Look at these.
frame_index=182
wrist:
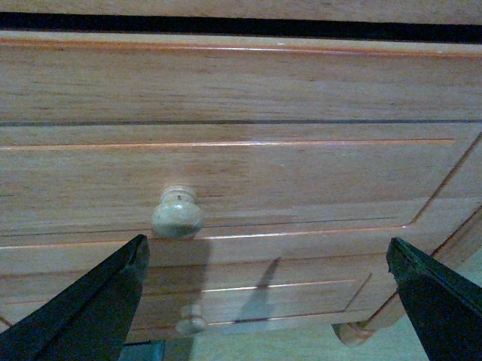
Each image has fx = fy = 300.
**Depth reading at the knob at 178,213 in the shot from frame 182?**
13.1 cm.

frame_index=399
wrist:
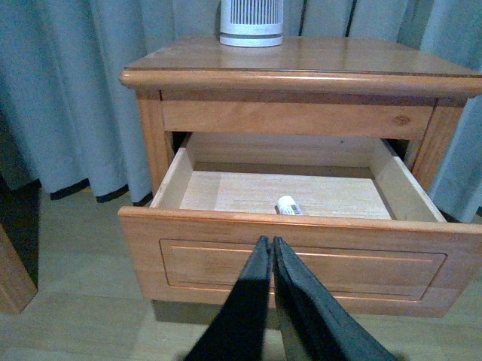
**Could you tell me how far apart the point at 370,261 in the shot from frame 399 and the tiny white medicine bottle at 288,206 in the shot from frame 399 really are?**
15.2 cm.

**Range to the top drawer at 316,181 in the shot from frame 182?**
14.6 cm.

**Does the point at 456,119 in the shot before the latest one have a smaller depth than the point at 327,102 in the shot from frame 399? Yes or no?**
Yes.

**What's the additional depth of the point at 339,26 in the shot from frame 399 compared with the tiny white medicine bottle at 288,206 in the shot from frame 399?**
26.0 cm.

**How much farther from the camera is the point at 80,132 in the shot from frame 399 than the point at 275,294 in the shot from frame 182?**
55.9 cm.

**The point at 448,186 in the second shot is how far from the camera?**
89.0 cm.

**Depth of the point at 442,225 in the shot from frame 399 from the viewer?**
29.4 cm.

